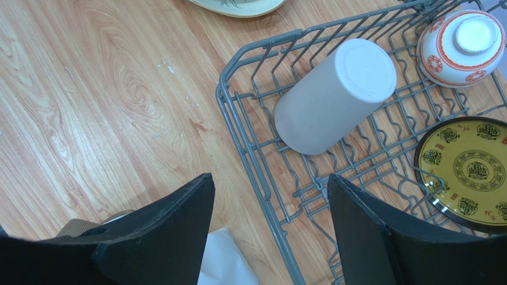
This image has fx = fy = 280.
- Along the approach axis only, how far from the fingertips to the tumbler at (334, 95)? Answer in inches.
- Roughly 4.0 in
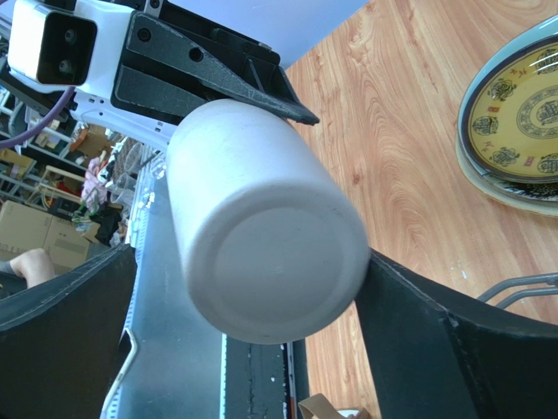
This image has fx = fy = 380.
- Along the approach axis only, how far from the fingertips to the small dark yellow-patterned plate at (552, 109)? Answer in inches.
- Roughly 8.4 in
